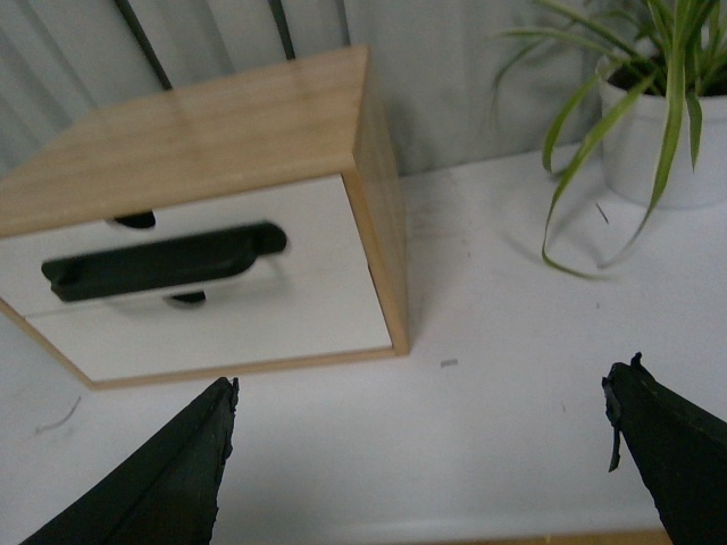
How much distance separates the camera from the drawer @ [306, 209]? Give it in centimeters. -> 31.3 cm
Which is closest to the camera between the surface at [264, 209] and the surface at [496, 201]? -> the surface at [264, 209]
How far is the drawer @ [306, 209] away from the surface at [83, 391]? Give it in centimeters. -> 36.8 cm
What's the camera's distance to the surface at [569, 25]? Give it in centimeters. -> 50.5 cm
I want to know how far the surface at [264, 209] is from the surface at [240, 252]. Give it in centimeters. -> 3.4 cm
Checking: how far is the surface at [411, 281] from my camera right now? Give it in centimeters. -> 50.7 cm
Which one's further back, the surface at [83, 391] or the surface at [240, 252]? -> the surface at [83, 391]
